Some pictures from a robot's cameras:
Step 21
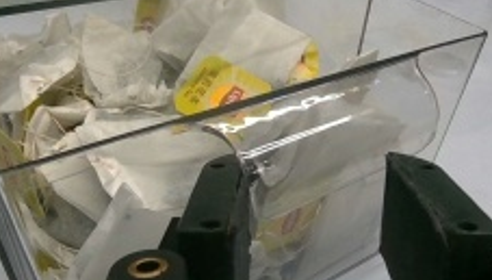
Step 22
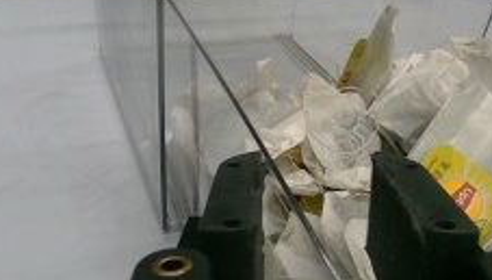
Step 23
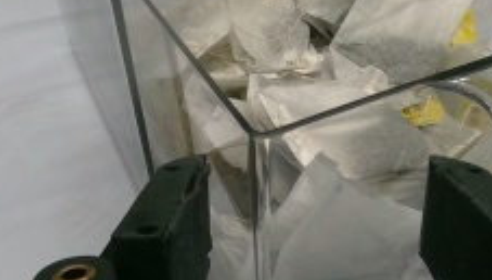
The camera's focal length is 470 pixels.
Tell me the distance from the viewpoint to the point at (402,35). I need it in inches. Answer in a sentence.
The depth of the point at (402,35) is 6.9 inches.
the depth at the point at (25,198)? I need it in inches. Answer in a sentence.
In this image, the depth of the point at (25,198) is roughly 8.2 inches.
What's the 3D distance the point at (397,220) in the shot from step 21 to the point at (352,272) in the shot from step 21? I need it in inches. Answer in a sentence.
From the point at (397,220) in the shot from step 21 to the point at (352,272) in the shot from step 21 it is 4.5 inches.
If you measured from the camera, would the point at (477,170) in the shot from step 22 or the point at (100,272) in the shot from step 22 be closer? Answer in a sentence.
Checking the point at (477,170) in the shot from step 22 against the point at (100,272) in the shot from step 22, the one with less depth is the point at (477,170) in the shot from step 22.
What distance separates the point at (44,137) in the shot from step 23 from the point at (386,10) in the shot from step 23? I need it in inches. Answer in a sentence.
The Euclidean distance from the point at (44,137) in the shot from step 23 to the point at (386,10) in the shot from step 23 measures 6.8 inches.
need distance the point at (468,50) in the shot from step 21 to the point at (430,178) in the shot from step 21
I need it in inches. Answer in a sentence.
A straight line from the point at (468,50) in the shot from step 21 to the point at (430,178) in the shot from step 21 would be 3.0 inches long.
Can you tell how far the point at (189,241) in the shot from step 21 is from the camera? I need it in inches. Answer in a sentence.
In camera coordinates, the point at (189,241) in the shot from step 21 has a depth of 2.9 inches.
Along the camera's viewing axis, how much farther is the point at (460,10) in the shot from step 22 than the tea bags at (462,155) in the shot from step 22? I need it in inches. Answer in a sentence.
The distance from the camera to the point at (460,10) in the shot from step 22 minus the distance to the tea bags at (462,155) in the shot from step 22 comes out to 1.5 inches.
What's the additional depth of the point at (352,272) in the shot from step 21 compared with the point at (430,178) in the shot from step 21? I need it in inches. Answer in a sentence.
Behind the point at (430,178) in the shot from step 21, at a greater camera distance, sits the point at (352,272) in the shot from step 21, by 4.3 inches.
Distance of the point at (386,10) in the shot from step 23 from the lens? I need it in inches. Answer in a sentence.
The distance between the lens and the point at (386,10) in the shot from step 23 is 7.0 inches.
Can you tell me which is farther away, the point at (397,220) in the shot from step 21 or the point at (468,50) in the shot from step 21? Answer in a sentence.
Measured from the camera, the farther of the point at (397,220) in the shot from step 21 and the point at (468,50) in the shot from step 21 is the point at (468,50) in the shot from step 21.
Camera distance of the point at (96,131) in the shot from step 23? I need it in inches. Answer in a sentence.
The distance between the camera and the point at (96,131) in the shot from step 23 comes out to 9.6 inches.
